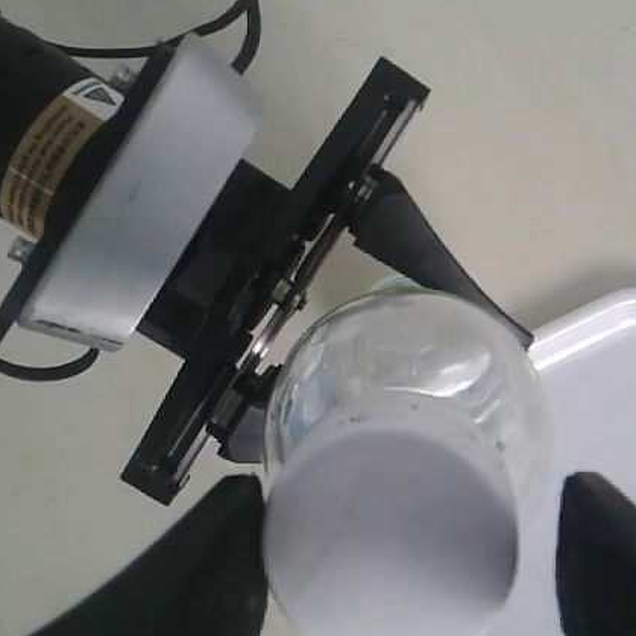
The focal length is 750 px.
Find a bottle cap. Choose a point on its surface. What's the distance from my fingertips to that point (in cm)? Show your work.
Where the fingertips would meet: at (416, 532), depth ≈ 12.0 cm
Bottle cap: at (390, 550), depth ≈ 10.2 cm
Forward = object depth − fingertip depth = 10.2 − 12.0 = -1.8 cm
Right of the fingertips ≈ -0.4 cm
Down from the fingertips ≈ -0.3 cm
Straight-line distance = √(forward² + right² + down²) = √((-1.8)² + (-0.4)² + (-0.3)²) = 1.9 cm
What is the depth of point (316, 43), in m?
0.416
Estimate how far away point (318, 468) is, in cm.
10.2
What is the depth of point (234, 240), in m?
0.217
